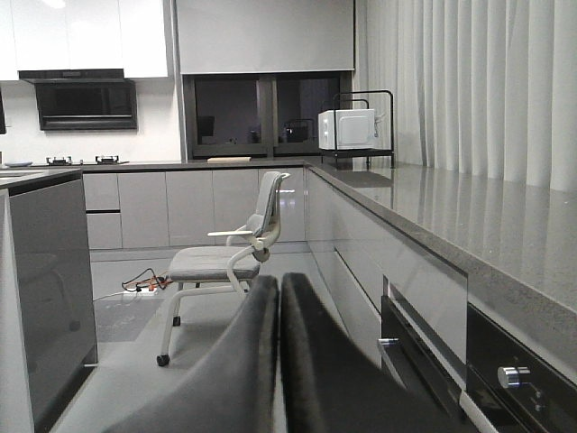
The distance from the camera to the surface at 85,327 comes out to 7 feet.
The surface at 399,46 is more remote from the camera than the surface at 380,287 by 5 feet.
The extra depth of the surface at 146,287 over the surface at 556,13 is 5 feet.
